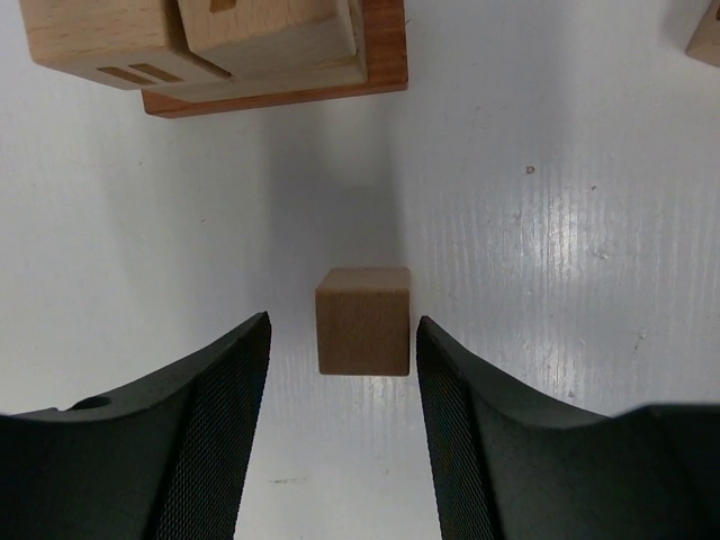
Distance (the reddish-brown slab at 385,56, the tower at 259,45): 6.0 cm.
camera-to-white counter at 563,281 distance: 15.9 cm.
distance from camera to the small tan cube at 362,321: 13.6 cm.
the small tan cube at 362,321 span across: 2.9 cm.
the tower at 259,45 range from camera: 8.6 cm.
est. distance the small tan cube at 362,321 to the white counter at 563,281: 7.8 cm.
